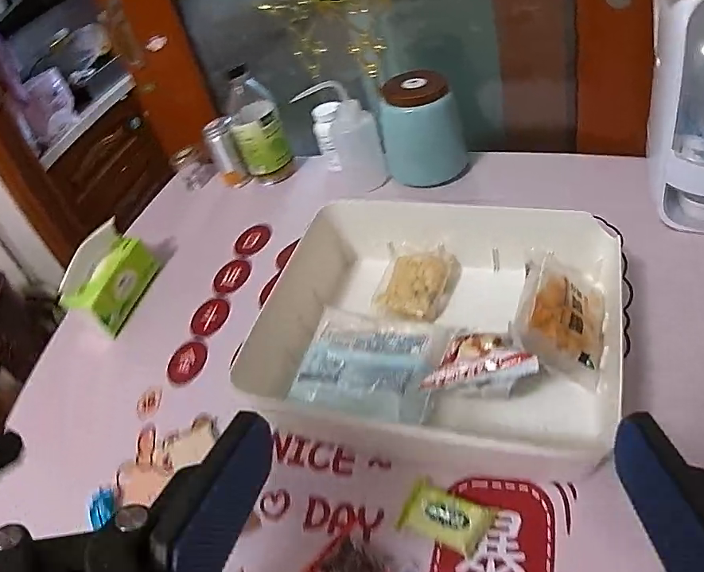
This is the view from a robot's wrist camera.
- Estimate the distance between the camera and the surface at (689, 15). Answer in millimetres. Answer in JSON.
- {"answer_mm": 306}
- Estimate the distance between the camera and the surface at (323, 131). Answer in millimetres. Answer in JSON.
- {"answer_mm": 683}
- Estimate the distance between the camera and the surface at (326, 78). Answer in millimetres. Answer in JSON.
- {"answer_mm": 725}
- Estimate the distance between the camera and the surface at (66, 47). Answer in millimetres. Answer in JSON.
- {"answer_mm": 1385}
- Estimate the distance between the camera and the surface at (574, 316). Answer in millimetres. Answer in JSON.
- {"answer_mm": 392}
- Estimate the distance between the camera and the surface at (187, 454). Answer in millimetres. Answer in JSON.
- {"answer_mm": 452}
